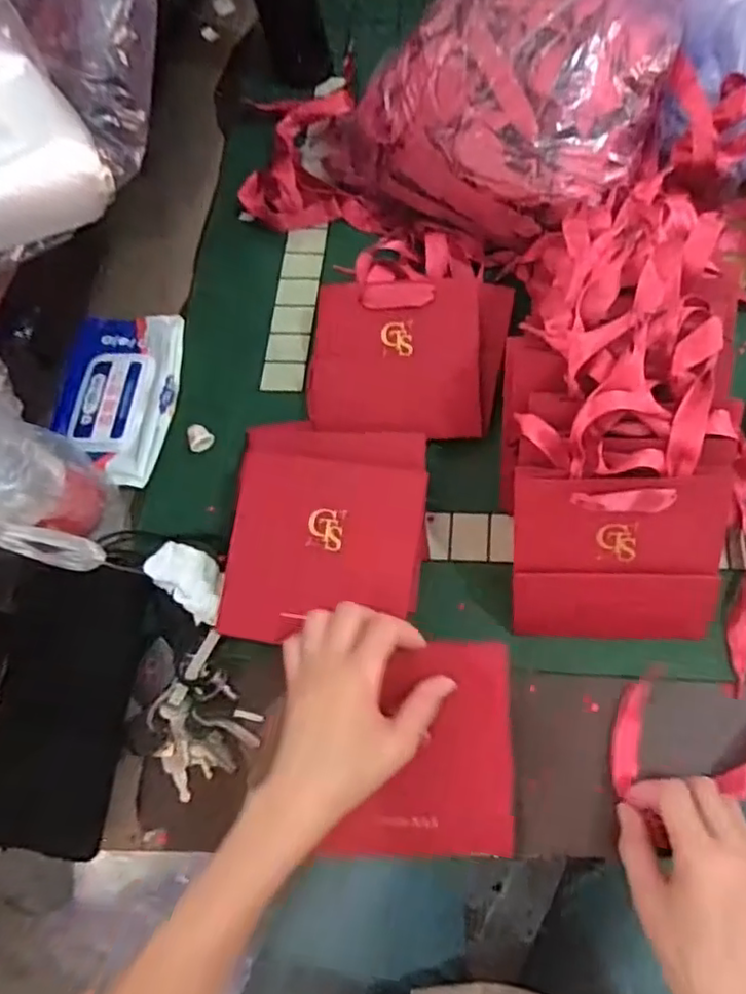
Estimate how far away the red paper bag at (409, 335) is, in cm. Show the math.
Endpoints: (311, 348), (504, 348)
Actual size ~ 16.7 cm
Size in the image = 504 - 311 = 193 px
Focal length ~ 640 px
Distance = focal length * actual size / size in the image = 640 * 16.7 / 193 = 55.4 cm
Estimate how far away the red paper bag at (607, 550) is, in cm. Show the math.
Endpoints: (513, 552), (724, 552)
Actual size ~ 14.3 cm
Size in the image = 724 - 513 = 211 px
Distance = focal length * actual size / size in the image = 640 * 14.3 / 211 = 43.4 cm
